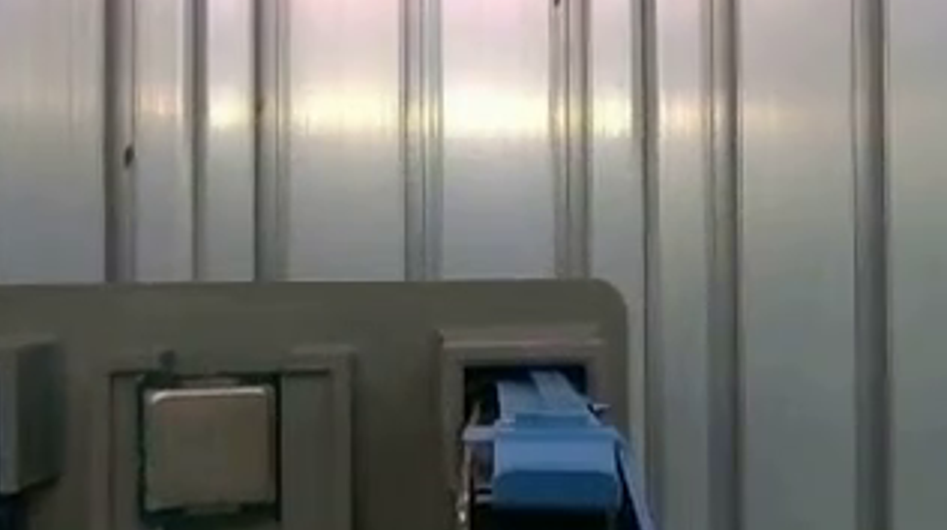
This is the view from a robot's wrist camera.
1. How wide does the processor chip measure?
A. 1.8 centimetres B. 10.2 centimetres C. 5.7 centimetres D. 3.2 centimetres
D. 3.2 centimetres
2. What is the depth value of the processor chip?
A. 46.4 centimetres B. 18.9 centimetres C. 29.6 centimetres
C. 29.6 centimetres
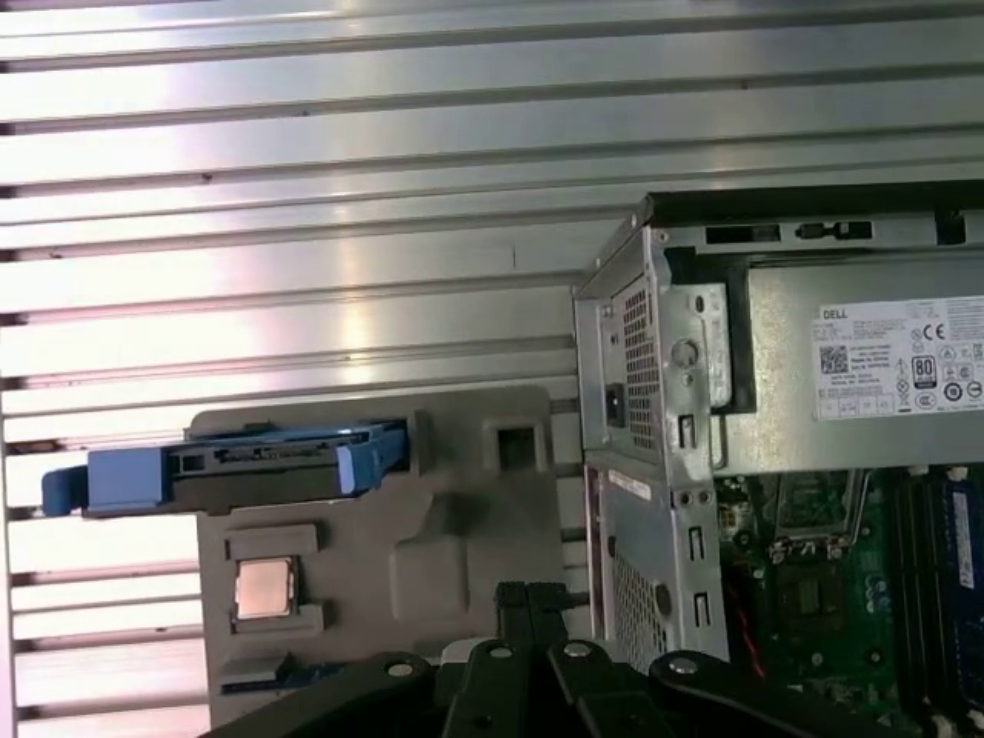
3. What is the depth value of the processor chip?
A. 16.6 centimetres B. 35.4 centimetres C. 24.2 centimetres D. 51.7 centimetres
B. 35.4 centimetres
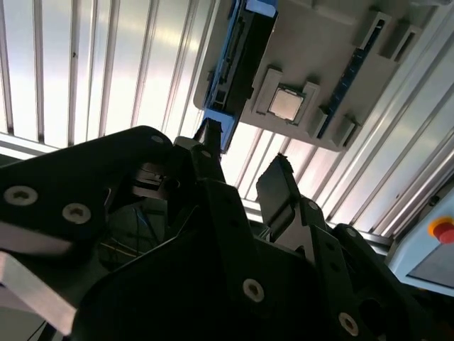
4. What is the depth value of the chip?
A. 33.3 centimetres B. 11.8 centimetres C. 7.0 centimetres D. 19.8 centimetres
A. 33.3 centimetres
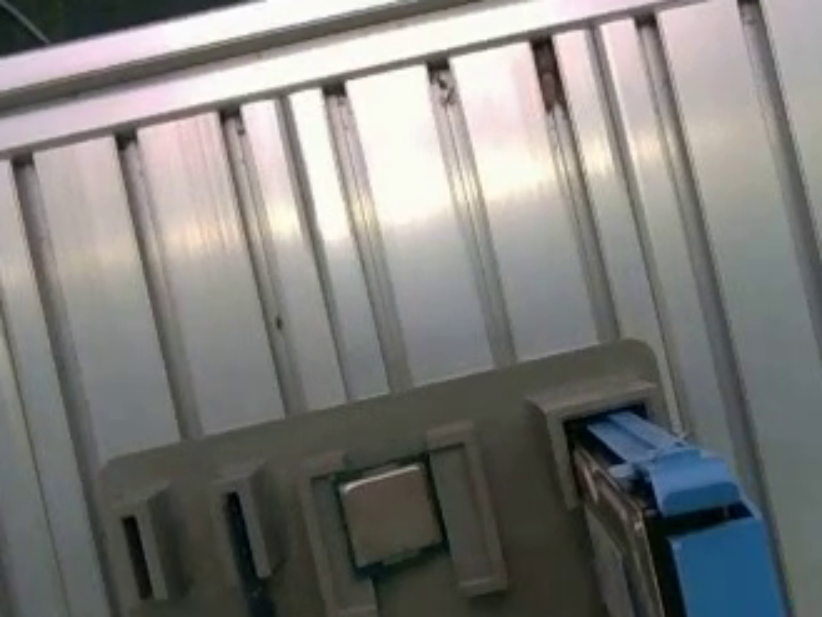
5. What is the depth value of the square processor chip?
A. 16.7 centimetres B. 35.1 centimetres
B. 35.1 centimetres
